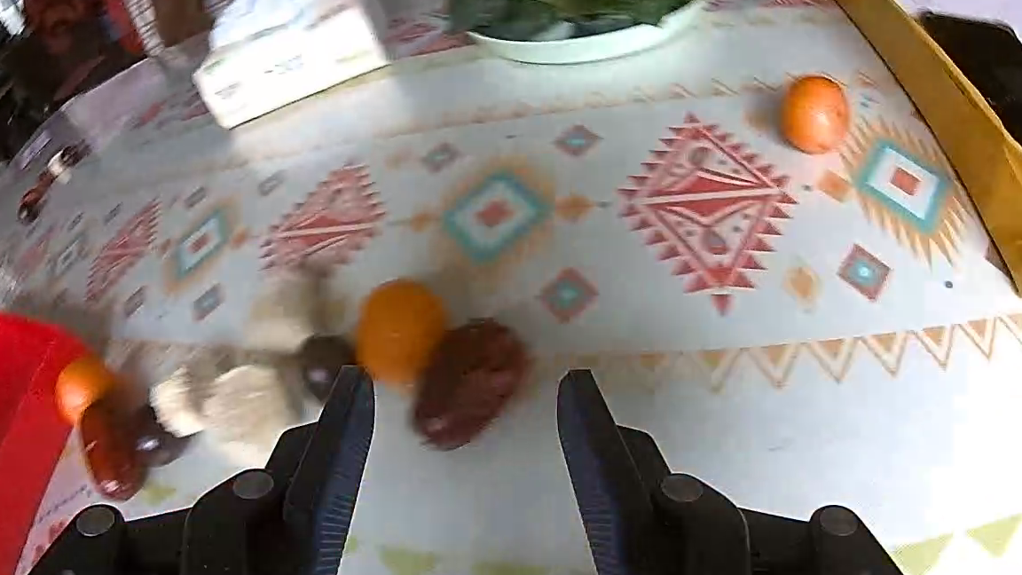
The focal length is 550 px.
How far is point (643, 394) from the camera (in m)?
0.161
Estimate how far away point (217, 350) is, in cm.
23.6
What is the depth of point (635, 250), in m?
0.199
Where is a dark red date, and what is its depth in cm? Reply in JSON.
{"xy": [471, 392], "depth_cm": 15.9}
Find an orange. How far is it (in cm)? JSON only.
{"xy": [400, 330], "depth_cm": 17.2}
